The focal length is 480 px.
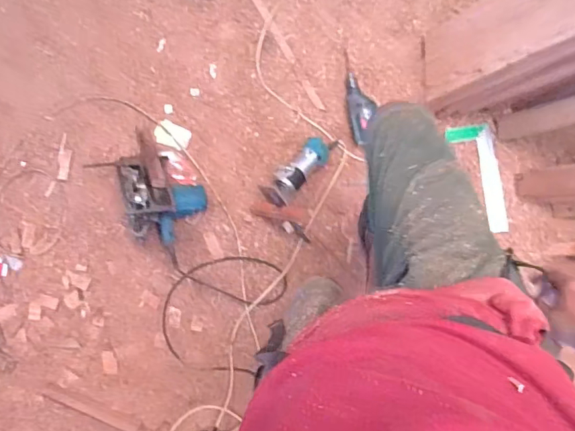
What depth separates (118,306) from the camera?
1551 mm

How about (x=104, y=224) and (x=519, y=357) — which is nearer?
(x=519, y=357)

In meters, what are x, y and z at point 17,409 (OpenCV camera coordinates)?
(-0.879, 0.636, 1.567)

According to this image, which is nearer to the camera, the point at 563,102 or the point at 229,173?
the point at 563,102

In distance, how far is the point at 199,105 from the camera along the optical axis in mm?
1584

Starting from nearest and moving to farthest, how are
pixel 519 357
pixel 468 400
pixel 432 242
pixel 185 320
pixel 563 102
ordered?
pixel 468 400 < pixel 519 357 < pixel 432 242 < pixel 563 102 < pixel 185 320

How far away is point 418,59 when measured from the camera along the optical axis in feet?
4.916

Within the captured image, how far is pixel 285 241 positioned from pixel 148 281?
46.0 cm

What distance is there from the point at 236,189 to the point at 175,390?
0.675 m

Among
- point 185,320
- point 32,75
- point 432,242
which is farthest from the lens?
point 32,75

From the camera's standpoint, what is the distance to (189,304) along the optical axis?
1.507 m

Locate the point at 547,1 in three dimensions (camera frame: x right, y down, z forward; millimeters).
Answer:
(610, -498, 1139)

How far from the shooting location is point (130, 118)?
1603mm

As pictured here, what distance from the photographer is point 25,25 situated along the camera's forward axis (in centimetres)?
172.3

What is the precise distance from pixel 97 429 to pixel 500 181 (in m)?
1.492

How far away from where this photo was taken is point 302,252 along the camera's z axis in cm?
148.0

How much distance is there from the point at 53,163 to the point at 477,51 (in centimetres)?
134.8

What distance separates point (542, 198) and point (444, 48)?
1.697ft

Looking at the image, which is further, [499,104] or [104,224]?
[104,224]

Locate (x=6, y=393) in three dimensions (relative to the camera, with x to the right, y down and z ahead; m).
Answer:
(-0.919, 0.586, 1.577)

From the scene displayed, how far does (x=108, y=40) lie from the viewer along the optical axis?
5.471 feet

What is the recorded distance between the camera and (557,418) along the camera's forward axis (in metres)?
0.321

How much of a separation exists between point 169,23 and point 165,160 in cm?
47.3
